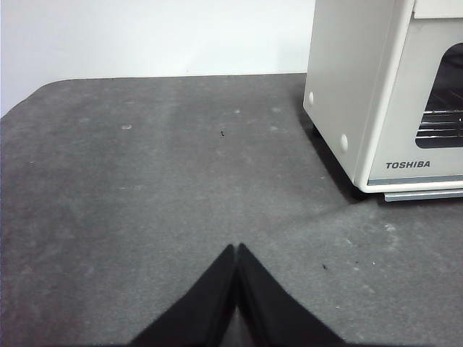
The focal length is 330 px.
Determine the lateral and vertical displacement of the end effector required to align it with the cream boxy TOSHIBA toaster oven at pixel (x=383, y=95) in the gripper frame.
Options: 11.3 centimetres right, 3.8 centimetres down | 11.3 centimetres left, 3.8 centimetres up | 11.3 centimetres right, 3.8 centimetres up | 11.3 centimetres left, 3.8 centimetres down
11.3 centimetres right, 3.8 centimetres up
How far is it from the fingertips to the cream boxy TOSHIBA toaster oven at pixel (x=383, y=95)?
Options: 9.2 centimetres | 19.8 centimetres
19.8 centimetres
